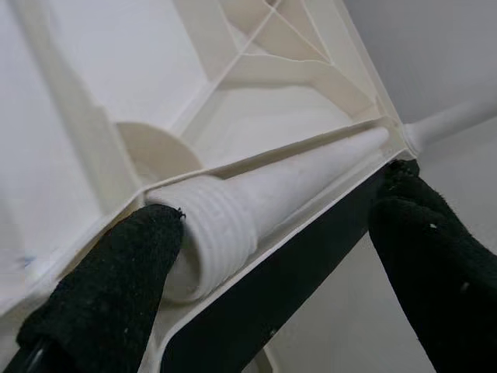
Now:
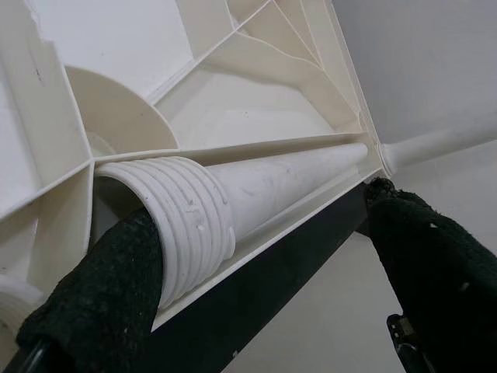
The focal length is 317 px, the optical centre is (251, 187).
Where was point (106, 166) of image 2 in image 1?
[152, 193]
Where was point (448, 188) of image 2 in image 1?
[480, 159]
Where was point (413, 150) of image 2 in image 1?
[435, 127]
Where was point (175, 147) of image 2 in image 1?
[201, 167]
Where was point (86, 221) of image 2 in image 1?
hidden
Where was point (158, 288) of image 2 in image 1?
on the gripper
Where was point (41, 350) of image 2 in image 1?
on the gripper
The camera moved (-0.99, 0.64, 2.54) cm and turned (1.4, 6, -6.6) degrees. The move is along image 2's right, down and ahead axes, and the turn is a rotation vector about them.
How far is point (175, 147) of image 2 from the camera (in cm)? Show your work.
Same point in image 1: (201, 167)
Lens distortion: small
Without the rotation = (201, 167) rotated by (-1.4, -6, 6.6) degrees = (169, 167)
Shift in y = 167 - 147 = 20 px
Pixels from centre = 167 - 187 = -20 px
Depth = (focal length * move down - pixels from centre * move ahead) / shift = (317 * 0.64 - (-20) * 2.54) / 20 = (202.88 - (-50.8)) / 20 = 253.68 / 20 = 12.7 cm
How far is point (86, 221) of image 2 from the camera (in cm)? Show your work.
Same point in image 1: hidden, so can't triangulate
Estimated depth: about 8.2 cm
